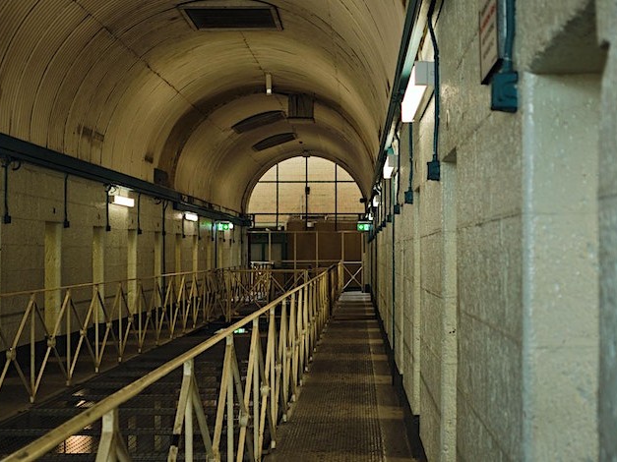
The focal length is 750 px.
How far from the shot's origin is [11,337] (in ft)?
29.8

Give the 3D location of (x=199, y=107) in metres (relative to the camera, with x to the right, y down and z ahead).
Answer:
(-2.24, -2.54, 15.33)

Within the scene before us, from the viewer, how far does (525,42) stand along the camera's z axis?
79.4 inches

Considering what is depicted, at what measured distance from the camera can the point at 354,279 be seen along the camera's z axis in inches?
1037

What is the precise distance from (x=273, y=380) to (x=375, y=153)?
8382mm

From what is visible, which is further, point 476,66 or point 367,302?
point 367,302

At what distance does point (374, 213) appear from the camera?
669 inches

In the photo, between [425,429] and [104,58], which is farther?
[104,58]

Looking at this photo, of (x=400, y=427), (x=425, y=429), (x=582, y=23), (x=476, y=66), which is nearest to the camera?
(x=582, y=23)

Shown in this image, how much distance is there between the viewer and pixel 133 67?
37.0ft

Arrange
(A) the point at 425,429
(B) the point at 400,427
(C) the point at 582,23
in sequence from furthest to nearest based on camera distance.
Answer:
(B) the point at 400,427 > (A) the point at 425,429 > (C) the point at 582,23

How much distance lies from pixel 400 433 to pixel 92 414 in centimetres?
399

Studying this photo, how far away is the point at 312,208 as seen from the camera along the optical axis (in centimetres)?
2781

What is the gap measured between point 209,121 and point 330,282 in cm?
452

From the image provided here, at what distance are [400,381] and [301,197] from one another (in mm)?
21128

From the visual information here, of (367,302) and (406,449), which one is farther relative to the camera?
(367,302)

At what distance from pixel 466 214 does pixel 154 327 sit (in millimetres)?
11866

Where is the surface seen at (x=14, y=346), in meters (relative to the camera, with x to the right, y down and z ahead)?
(-2.68, 1.05, 6.83)

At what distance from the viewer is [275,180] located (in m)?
27.8

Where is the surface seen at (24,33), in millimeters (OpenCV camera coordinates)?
(-3171, -2200, 8347)

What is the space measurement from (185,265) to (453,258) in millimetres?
14693

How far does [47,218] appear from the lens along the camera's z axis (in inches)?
394

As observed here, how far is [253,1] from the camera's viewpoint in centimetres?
981
